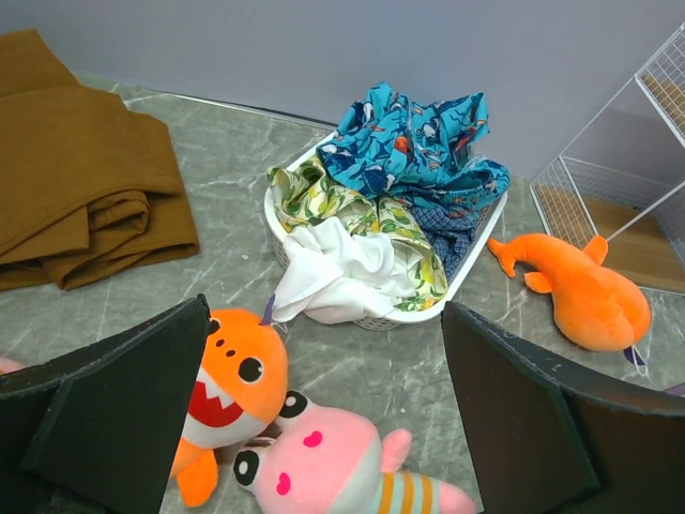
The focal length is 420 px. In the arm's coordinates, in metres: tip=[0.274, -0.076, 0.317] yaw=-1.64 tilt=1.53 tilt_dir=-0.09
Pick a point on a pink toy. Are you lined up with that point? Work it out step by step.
Pink toy: at (329, 465)
Spot straight below the gripper: (226, 466)
Offset right in the image ≈ 0.072 m
Offset up in the image ≈ -0.009 m
Image right, in the arm's axes = (cos(yaw), sin(yaw)) = (cos(-1.64), sin(-1.64)) = (-0.069, -0.998)
Image up, in the arm's axes = (-sin(yaw), cos(yaw)) = (0.998, -0.069)
Move = offset right * image right + offset up * image up = 0.072 * (-0.069, -0.998) + (-0.009) * (0.998, -0.069) = (-0.014, -0.071) m
New position = tip + move = (0.274, -0.076) + (-0.014, -0.071) = (0.260, -0.147) m
Length of the move = sqrt((-0.014)^2 + (-0.071)^2) = 0.072 m
Lined up (within 0.02 m)? 0.072 >= 0.02, so no
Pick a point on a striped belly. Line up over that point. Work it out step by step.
Striped belly: at (405, 493)
Spot straight below the gripper: (226, 466)
Offset right in the image ≈ 0.146 m
Offset up in the image ≈ -0.022 m
Image right, in the arm's axes = (cos(yaw), sin(yaw)) = (cos(-1.64), sin(-1.64)) = (-0.069, -0.998)
Image up, in the arm's axes = (-sin(yaw), cos(yaw)) = (0.998, -0.069)
Move = offset right * image right + offset up * image up = 0.146 * (-0.069, -0.998) + (-0.022) * (0.998, -0.069) = (-0.032, -0.144) m
New position = tip + move = (0.274, -0.076) + (-0.032, -0.144) = (0.242, -0.220) m
Length of the move = sqrt((-0.032)^2 + (-0.144)^2) = 0.148 m
Lined up to begin with (within 0.02 m)? 0.148 >= 0.02, so no
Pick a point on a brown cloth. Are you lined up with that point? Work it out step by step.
Brown cloth: at (93, 200)
Spot straight below the gripper: (226, 466)
Offset right in the image ≈ -0.174 m
Offset up in the image ≈ 0.214 m
Image right, in the arm's axes = (cos(yaw), sin(yaw)) = (cos(-1.64), sin(-1.64)) = (-0.069, -0.998)
Image up, in the arm's axes = (-sin(yaw), cos(yaw)) = (0.998, -0.069)
Move = offset right * image right + offset up * image up = -0.174 * (-0.069, -0.998) + 0.214 * (0.998, -0.069) = (0.226, 0.159) m
New position = tip + move = (0.274, -0.076) + (0.226, 0.159) = (0.500, 0.083) m
Length of the move = sqrt(0.226^2 + 0.159^2) = 0.276 m
Lined up (within 0.02 m)? 0.276 >= 0.02, so no
